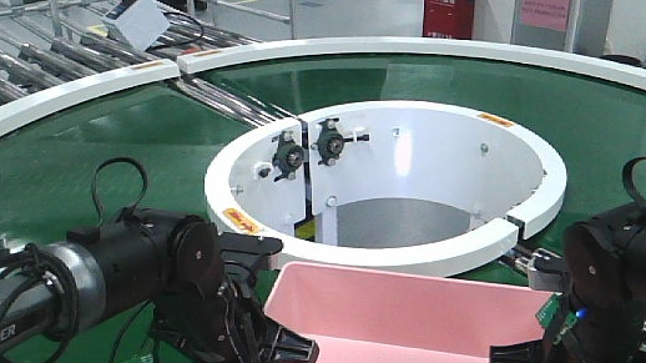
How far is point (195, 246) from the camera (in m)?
0.430
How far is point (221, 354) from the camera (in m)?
0.520
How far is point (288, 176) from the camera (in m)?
1.275
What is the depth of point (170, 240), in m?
0.423
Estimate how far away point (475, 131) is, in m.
1.288
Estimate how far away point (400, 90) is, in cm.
157.2
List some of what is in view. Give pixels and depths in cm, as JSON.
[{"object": "white control box", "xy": [132, 16], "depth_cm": 199.0}]
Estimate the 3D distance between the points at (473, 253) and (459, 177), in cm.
52.4
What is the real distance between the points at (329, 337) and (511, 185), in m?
0.627
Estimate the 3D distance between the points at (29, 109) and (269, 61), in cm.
64.1
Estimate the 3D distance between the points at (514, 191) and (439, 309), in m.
0.589
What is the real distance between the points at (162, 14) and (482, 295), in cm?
171.6
